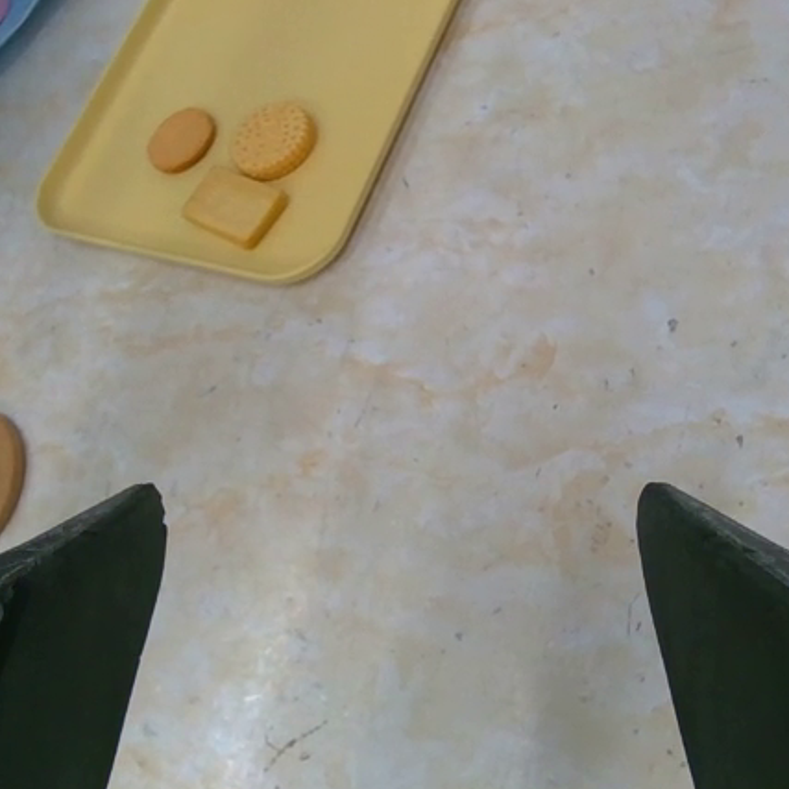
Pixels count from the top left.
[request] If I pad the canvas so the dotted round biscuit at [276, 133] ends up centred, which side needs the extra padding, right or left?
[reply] left
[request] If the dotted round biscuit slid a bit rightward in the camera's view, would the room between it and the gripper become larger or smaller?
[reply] smaller
